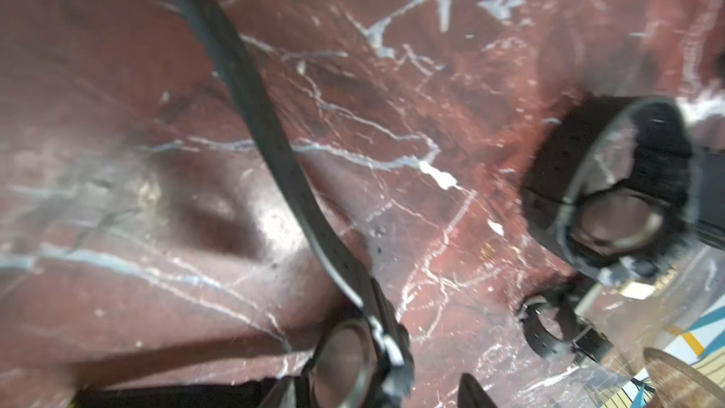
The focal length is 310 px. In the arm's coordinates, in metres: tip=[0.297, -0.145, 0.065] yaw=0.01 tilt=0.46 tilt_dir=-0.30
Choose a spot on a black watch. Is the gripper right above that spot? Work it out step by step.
Black watch: at (346, 382)
Spot straight below the gripper: (329, 282)
Error right in the image ≈ -0.006 m (measured in the arm's xy plane; from this camera angle, the point appears right of the landing spot)
Error up in the image ≈ -0.014 m
Image right, in the arm's axes = (cos(yaw), sin(yaw)) = (cos(0.01), sin(0.01)) = (1.000, 0.010)
Image up, in the arm's axes = (-sin(yaw), cos(yaw)) = (-0.010, 1.000)
Move = error right × image right + error up × image up = -0.006 × (1.000, 0.010) + (-0.014) × (-0.010, 1.000) = (-0.006, -0.014) m
Target = tip + move = (0.297, -0.145) + (-0.006, -0.014) = (0.291, -0.159) m
Length of the move = √((-0.006)² + (-0.014)²) = 0.015 m
Lined up (within 0.02 m)? 0.015 < 0.02, so yes
